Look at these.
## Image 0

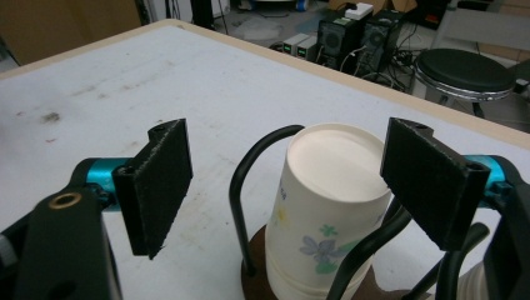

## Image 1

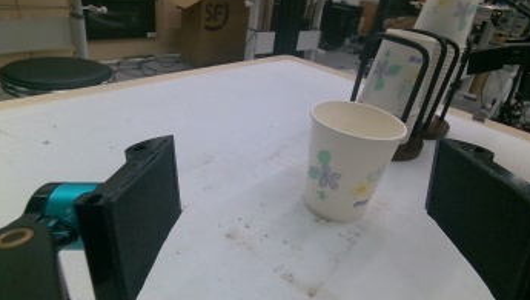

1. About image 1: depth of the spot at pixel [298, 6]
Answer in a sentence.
It's 1484 millimeters away.
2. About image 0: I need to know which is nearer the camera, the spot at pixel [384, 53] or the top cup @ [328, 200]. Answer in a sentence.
The nearer one is the top cup @ [328, 200].
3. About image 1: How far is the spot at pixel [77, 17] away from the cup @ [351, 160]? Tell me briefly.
Roughly 1964 millimeters.
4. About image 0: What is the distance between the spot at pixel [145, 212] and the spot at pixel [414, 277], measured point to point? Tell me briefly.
~237 millimeters
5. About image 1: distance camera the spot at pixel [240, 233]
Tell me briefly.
Close to 244 millimeters.
